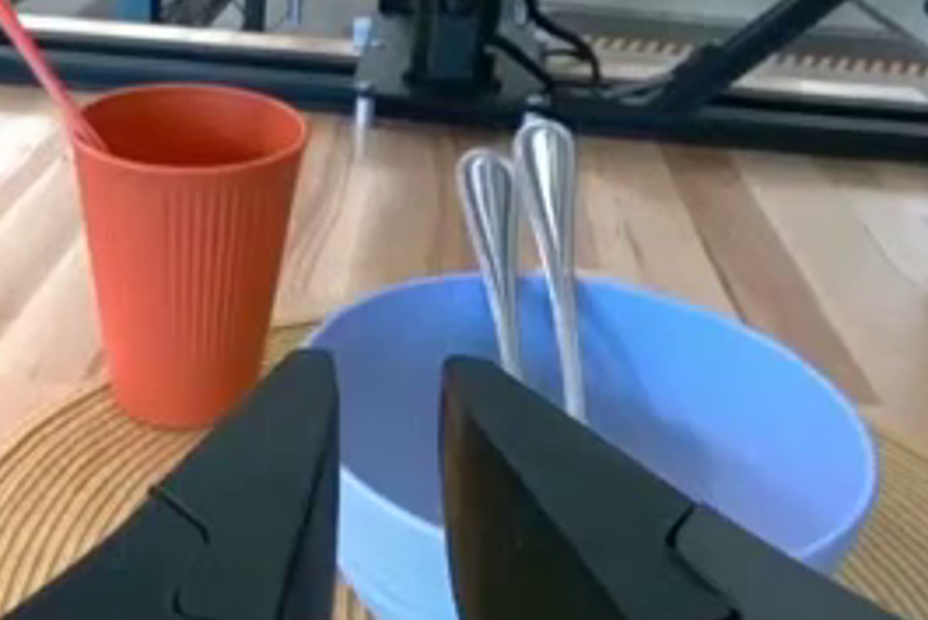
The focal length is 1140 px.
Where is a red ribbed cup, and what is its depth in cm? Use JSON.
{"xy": [176, 274], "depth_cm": 38.8}
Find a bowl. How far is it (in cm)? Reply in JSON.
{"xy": [705, 401], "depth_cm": 35.6}
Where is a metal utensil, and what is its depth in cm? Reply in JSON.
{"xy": [544, 138], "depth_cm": 40.4}
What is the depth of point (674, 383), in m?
0.365
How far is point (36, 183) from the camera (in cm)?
64.4
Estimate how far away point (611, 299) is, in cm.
37.8
